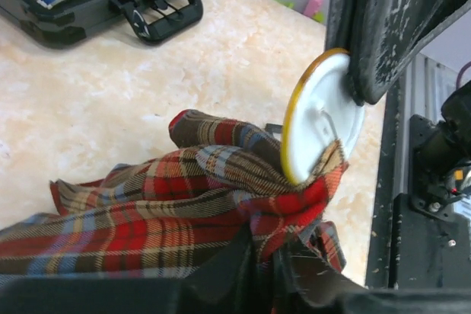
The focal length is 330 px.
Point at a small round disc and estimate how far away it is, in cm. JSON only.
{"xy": [325, 116], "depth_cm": 9.5}
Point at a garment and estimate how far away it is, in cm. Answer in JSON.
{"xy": [195, 200], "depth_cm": 15.4}
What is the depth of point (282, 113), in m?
0.475
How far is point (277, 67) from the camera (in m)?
0.525
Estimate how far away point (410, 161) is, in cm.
49.9
